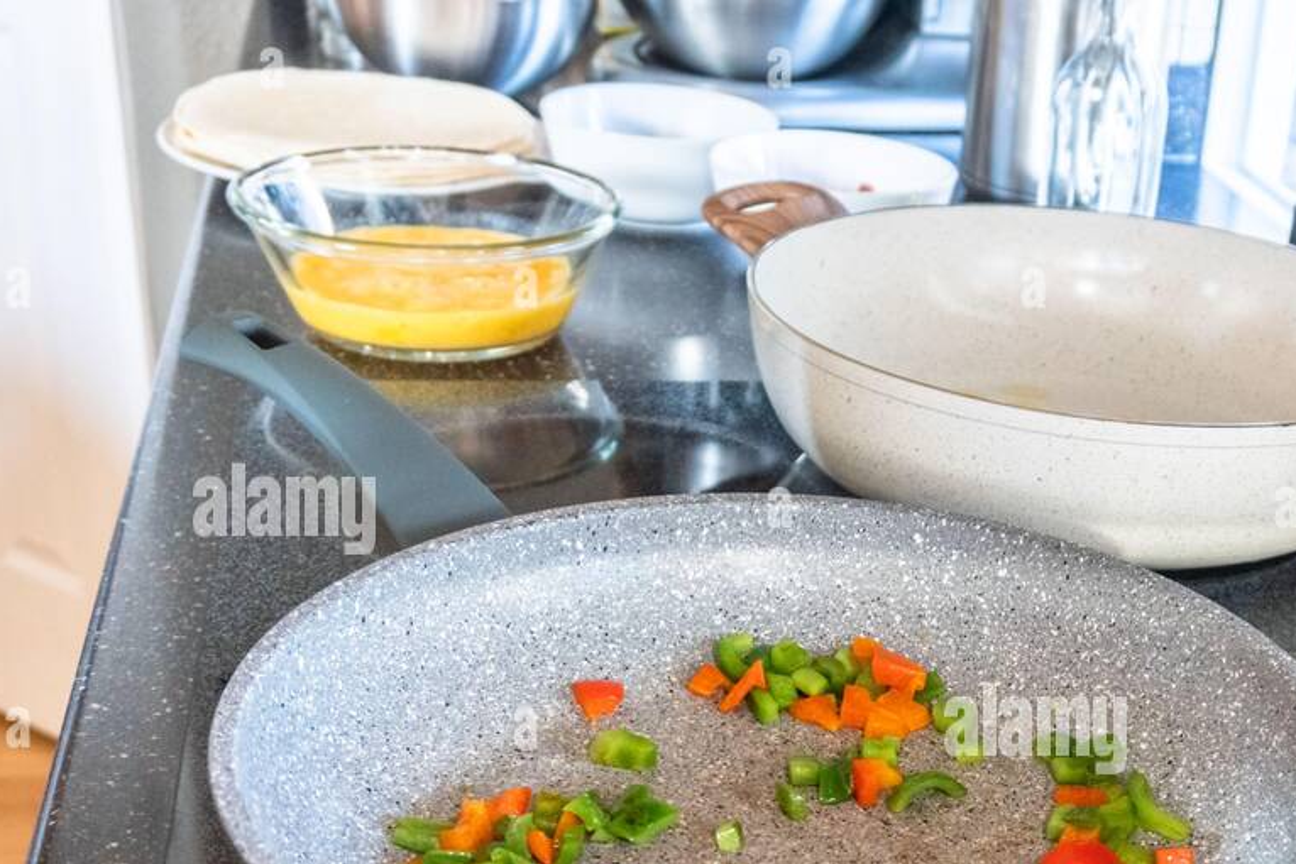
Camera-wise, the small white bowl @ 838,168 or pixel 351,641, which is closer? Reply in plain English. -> Pixel 351,641 sits closer.
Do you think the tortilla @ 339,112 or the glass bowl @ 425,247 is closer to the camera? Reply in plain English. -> Pretty sure it's the glass bowl.
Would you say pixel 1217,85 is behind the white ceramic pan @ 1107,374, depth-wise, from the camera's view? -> yep
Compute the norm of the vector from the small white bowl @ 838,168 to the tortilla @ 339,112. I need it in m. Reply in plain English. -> Estimated: 0.3 m.
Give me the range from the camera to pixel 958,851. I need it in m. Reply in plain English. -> It's about 1.1 m away.
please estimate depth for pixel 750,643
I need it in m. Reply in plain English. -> 1.1 m.
